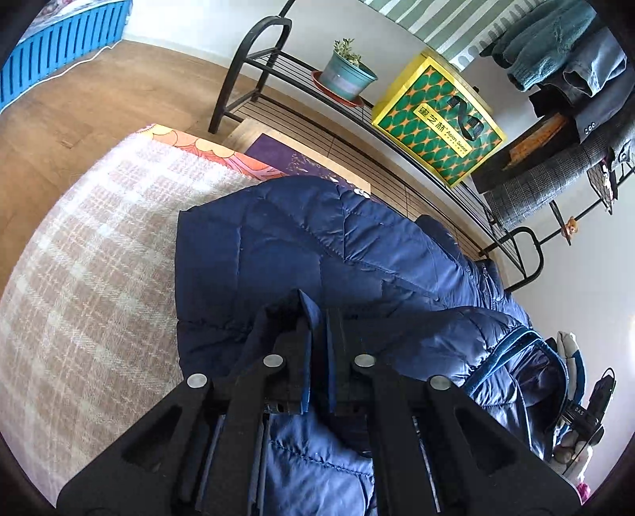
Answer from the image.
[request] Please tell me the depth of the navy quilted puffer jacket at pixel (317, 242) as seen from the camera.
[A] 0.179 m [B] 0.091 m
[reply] [A]
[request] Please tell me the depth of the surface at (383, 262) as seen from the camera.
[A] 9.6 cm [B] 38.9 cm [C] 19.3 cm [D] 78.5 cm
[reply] [C]
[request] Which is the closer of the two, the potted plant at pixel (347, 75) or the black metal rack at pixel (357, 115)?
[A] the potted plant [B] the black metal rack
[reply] [A]
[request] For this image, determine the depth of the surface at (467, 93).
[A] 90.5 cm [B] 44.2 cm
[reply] [B]
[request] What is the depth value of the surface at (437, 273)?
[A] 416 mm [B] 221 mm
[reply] [B]
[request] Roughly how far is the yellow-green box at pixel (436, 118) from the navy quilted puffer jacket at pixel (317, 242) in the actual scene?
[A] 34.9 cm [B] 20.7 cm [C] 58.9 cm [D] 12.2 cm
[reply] [C]
